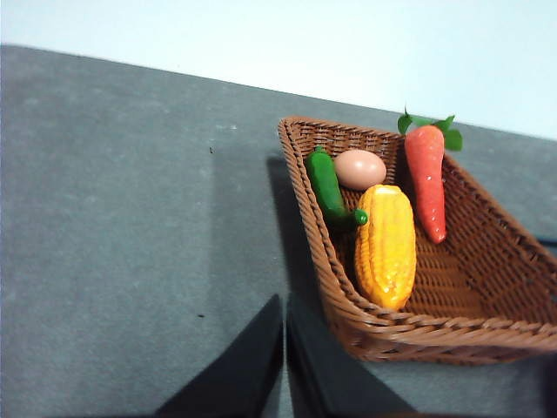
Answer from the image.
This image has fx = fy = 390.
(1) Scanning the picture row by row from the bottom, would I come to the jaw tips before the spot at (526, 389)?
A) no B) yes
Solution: A) no
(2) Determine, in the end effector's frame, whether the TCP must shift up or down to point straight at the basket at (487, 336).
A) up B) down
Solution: B) down
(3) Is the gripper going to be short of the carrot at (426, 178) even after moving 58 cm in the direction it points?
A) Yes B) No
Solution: B) No
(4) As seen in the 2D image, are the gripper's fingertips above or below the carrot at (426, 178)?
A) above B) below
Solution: B) below
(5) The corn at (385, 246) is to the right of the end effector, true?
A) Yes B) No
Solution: A) Yes
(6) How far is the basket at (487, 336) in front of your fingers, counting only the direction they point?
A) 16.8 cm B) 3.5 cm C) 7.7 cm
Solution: C) 7.7 cm
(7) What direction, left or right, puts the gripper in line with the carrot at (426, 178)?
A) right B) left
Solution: A) right
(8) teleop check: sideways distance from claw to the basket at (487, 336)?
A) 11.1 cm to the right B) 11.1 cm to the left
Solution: A) 11.1 cm to the right
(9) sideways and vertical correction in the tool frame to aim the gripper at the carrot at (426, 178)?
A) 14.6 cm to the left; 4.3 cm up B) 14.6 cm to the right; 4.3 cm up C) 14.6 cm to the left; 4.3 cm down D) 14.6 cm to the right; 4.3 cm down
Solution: D) 14.6 cm to the right; 4.3 cm down
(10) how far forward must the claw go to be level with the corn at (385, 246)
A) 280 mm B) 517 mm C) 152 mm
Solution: C) 152 mm
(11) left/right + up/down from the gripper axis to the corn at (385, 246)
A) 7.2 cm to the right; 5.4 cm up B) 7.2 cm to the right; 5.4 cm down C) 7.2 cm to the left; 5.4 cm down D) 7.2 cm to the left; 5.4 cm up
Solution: B) 7.2 cm to the right; 5.4 cm down
